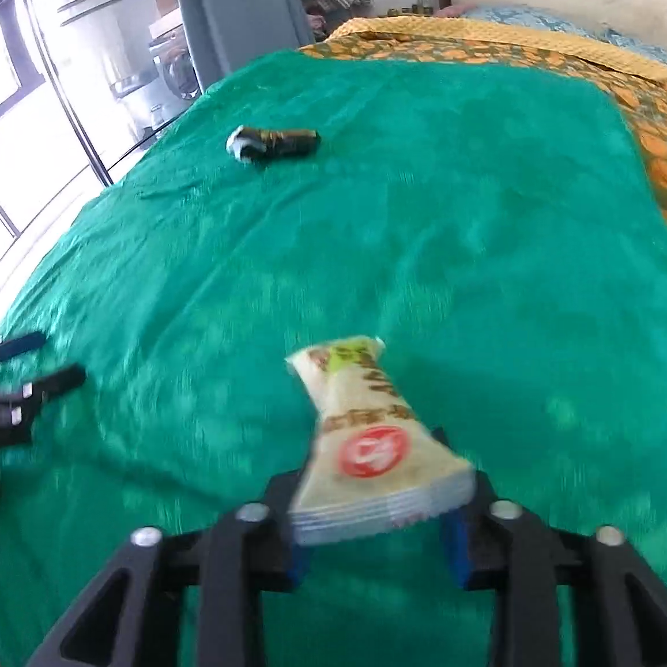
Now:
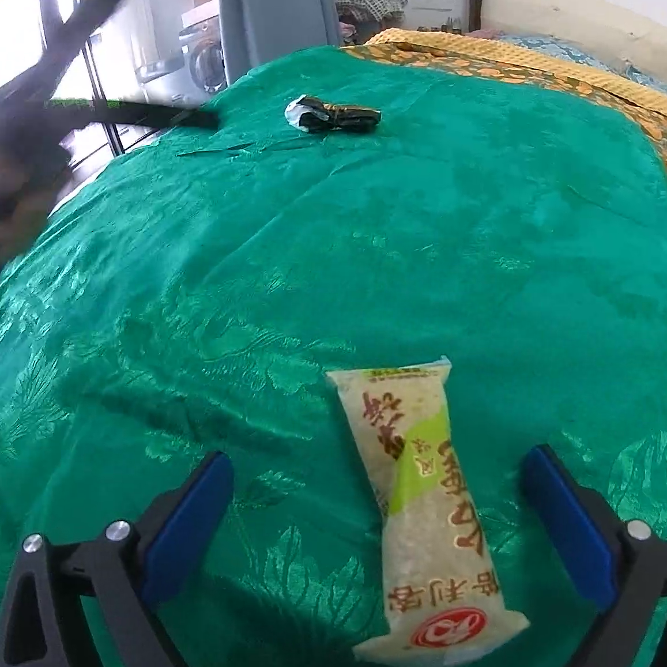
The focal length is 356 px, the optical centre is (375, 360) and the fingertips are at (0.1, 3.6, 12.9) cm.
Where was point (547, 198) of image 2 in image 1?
[485, 209]
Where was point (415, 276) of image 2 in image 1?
[331, 327]
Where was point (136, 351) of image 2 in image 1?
[109, 418]
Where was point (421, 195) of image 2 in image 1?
[351, 226]
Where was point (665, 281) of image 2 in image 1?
[617, 289]
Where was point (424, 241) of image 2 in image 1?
[345, 284]
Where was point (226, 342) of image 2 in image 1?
[172, 409]
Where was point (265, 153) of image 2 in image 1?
[213, 192]
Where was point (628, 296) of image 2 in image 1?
[565, 316]
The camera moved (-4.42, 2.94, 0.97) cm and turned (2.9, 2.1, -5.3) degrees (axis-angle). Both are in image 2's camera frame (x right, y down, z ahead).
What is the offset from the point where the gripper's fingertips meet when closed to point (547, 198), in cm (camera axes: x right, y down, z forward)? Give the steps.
In image 1: (485, 209)
Lens distortion: too large to triangulate
Estimated depth ≈ 20.4 cm
Right of the camera ≈ 11.8 cm
Down from the camera ≈ -11.1 cm
Offset = (right, down, depth) − fingertips = (11.8, -11.1, 20.4) − (0.1, 3.6, 12.9) = (11.7, -14.7, 7.5) cm
Is that point where the fingertips would close? no
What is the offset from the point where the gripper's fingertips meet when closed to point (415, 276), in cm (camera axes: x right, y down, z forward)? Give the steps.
In image 1: (331, 327)
Lens distortion: small
Corrected for the turn = (331, 327) rotated by (-2.9, -2.1, 5.3) degrees = (320, 340)
Shift in x = 320 − 415 = -95 px
Pixels from centre = 320 − 375 = -55 px
Depth = (focal length × move right − pixels from centre × move ahead) / shift = (356 × (-4.42) − (-55) × 0.97) / (-95) = (-1573.52 − (-53.35)) / (-95) = -1520.17 / (-95) = 16.0 cm
Right of the camera ≈ 1.9 cm
Down from the camera ≈ -3.9 cm
Offset = (right, down, depth) − fingertips = (1.9, -3.9, 16.0) − (0.1, 3.6, 12.9) = (1.8, -7.5, 3.1) cm
Is that point where the fingertips would close? no
